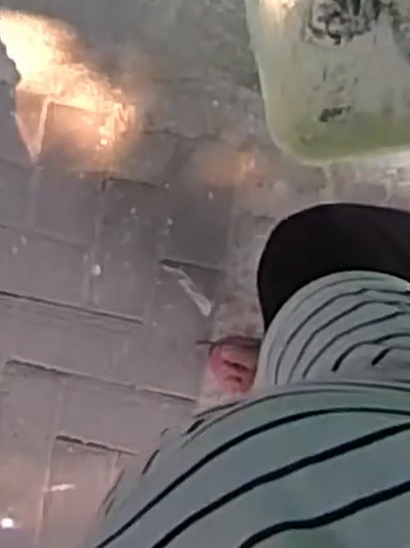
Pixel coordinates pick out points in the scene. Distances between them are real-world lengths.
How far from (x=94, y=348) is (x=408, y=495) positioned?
1.10 meters

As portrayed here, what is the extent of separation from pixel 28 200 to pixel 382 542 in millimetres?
1098

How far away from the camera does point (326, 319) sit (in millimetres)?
654

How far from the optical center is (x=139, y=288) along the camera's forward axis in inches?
51.84

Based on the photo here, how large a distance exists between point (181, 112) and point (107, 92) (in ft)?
0.40

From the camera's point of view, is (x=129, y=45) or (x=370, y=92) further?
(x=129, y=45)

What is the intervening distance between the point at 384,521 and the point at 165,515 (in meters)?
0.09

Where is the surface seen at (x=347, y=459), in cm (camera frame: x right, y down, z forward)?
(5.0, 6.5, 29.5)

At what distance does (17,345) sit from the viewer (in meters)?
1.35

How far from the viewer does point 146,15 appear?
124.5cm

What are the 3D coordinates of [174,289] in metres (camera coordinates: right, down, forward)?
(-0.050, 0.025, 1.312)

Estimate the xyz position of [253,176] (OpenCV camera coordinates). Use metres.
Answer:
(0.075, -0.151, 1.255)

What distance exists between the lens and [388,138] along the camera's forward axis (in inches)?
22.49

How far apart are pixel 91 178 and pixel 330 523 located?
105.2 cm

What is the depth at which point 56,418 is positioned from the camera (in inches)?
53.75

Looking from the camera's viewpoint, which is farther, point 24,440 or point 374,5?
point 24,440

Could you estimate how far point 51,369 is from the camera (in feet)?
4.45

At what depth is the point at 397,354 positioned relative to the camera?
1.852ft

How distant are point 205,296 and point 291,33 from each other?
76.6cm

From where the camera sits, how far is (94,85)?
1.25m
